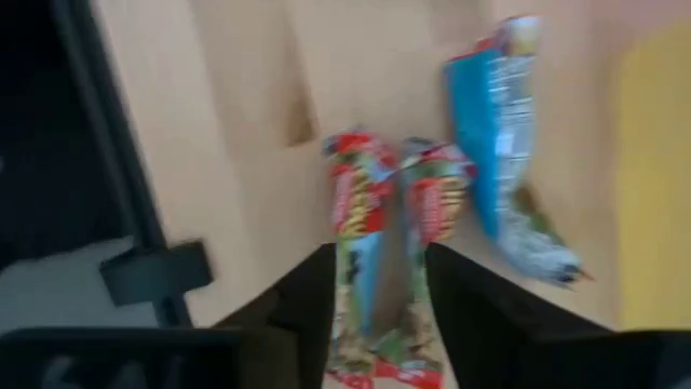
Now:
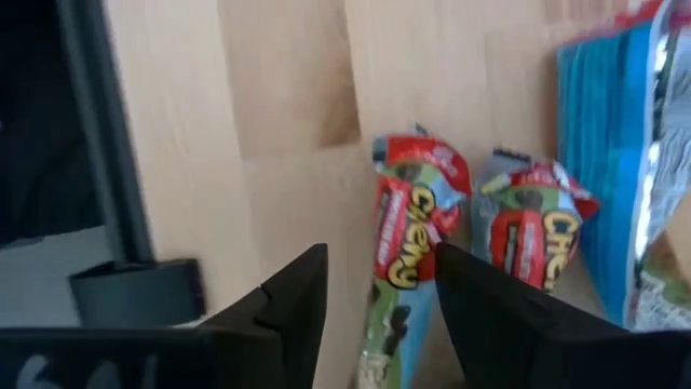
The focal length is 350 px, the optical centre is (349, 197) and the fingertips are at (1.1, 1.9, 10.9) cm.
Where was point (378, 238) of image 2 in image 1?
[334, 206]
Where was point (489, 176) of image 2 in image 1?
[407, 156]
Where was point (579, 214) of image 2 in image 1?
[467, 175]
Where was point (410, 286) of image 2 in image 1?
[360, 236]
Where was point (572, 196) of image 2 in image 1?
[461, 164]
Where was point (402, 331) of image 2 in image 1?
[356, 268]
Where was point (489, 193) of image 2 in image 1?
[407, 168]
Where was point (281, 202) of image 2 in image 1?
[262, 188]
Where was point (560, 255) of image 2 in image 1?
[456, 203]
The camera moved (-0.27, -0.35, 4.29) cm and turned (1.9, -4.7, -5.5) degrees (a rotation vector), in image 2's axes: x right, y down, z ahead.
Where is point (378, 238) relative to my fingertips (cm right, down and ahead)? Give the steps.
Match in image 1: (334, 206)
Lens distortion: small
Corrected for the turn = (334, 206) rotated by (-1.9, 4.7, 5.5) degrees = (361, 218)
Disparity in y = 218 − 238 = -20 px
Pixels from centre = 218 − 197 = 21 px
Depth = (focal length × move down − pixels from centre × move ahead) ÷ disparity = (350 × (-0.35) − 21 × 4.29) ÷ (-20) = (-122.5 − 90.09) ÷ (-20) = -212.59 ÷ (-20) = 10.6 cm
Right of the camera = (x − centre x) × depth ÷ focal length = (378 − 349) × 10.6 ÷ 350 = 0.9 cm
Down from the camera = (y − centre y) × depth ÷ focal length = (238 − 197) × 10.6 ÷ 350 = 1.2 cm
Offset = (right, down, depth) − fingertips = (0.9, 1.2, 10.6) − (1.1, 1.9, 10.9) = (-0.2, -0.7, -0.3) cm
Would closing now pinch that exact spot? yes
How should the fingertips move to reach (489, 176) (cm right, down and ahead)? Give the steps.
Match in image 1: (407, 156)
Lens distortion: small
Corrected for the turn = (407, 156) rotated by (-1.9, 4.7, 5.5) degrees = (440, 174)
Disparity in x = 440 − 489 = -49 px
Pixels from centre = 440 − 349 = 91 px
Depth = (focal length × move right − pixels from centre × move ahead) ÷ disparity = (350 × (-0.27) − 91 × 4.29) ÷ (-49) = (-94.5 − 390.39) ÷ (-49) = -484.89 ÷ (-49) = 9.9 cm
Right of the camera = (x − centre x) × depth ÷ focal length = (489 − 349) × 9.9 ÷ 350 = 4.0 cm
Down from the camera = (y − centre y) × depth ÷ focal length = (176 − 197) × 9.9 ÷ 350 = -0.6 cm
Offset = (right, down, depth) − fingertips = (4.0, -0.6, 9.9) − (1.1, 1.9, 10.9) = (2.9, -2.5, -1.0) cm
Would closing now pinch that exact spot? no
